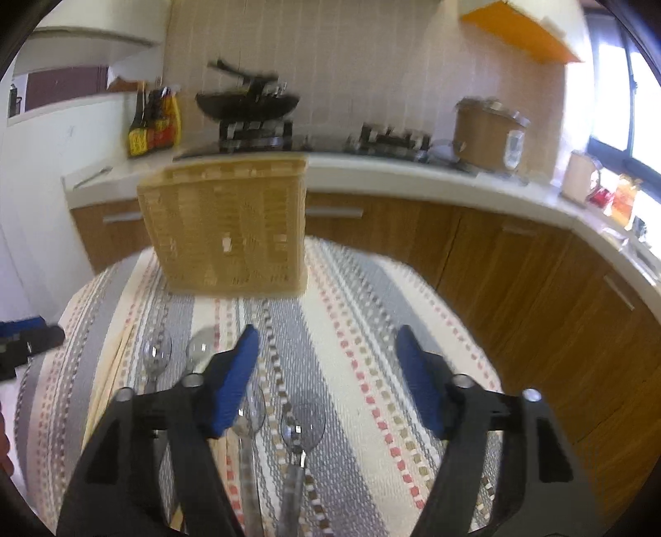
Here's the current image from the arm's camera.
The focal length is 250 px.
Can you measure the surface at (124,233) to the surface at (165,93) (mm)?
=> 574
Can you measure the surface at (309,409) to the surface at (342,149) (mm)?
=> 526
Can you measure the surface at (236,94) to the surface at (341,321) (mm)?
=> 558
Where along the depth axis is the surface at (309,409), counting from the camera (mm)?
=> 186
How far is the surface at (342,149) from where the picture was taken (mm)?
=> 538
